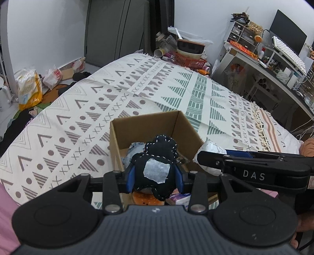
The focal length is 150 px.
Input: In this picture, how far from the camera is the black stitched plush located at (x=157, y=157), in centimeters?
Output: The camera is 13.9 cm from the black stitched plush located at (x=157, y=157).
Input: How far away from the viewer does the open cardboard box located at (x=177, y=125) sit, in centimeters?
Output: Somewhere near 33.3 cm.
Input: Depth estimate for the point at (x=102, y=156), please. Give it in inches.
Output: Roughly 12.4 in from the viewpoint.
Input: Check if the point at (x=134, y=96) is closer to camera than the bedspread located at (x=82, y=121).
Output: No.
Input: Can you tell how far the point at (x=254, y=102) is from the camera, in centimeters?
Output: Roughly 69.0 cm.
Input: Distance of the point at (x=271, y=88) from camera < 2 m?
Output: Yes.
